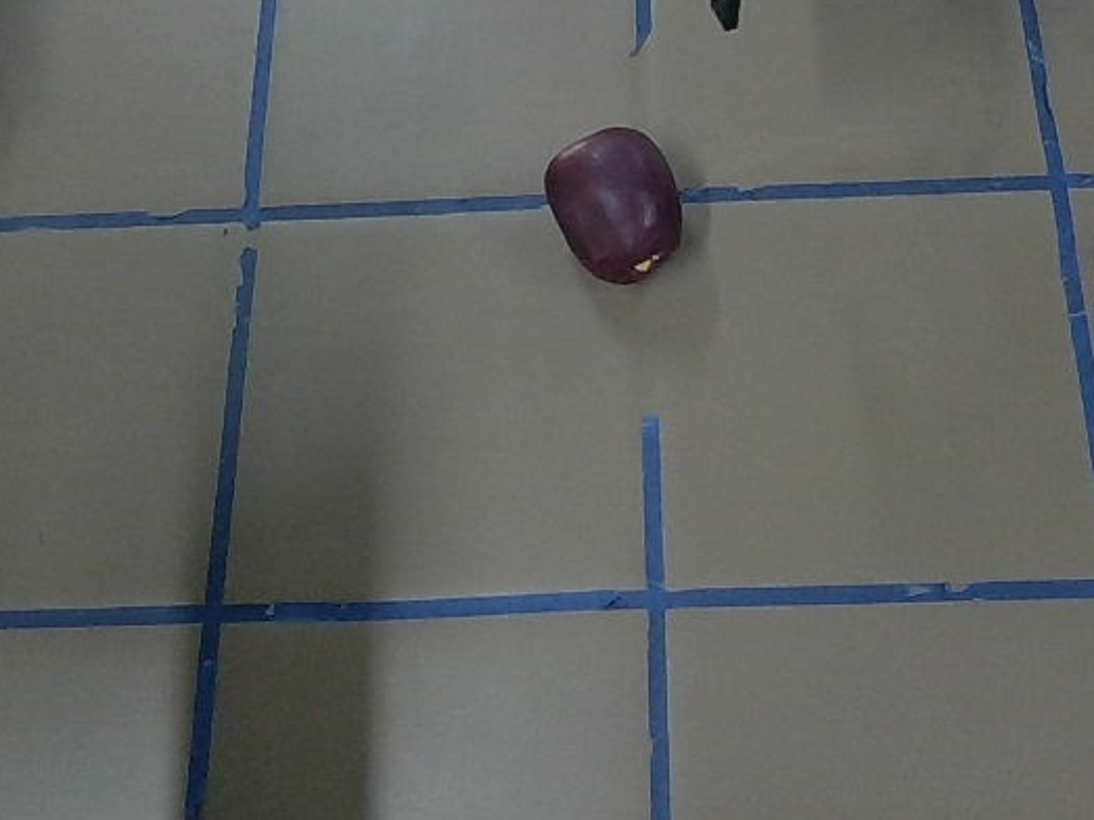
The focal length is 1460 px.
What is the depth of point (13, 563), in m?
0.809
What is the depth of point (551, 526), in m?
0.805
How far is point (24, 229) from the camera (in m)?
0.902
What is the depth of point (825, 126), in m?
0.898
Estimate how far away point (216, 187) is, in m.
0.904
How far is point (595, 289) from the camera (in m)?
0.862
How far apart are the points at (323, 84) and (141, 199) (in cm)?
13.3
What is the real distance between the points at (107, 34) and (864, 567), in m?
0.582
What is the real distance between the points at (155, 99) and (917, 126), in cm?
48.2
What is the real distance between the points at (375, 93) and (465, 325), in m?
0.168
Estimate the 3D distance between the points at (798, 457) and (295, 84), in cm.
39.5
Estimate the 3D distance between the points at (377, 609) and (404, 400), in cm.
11.7
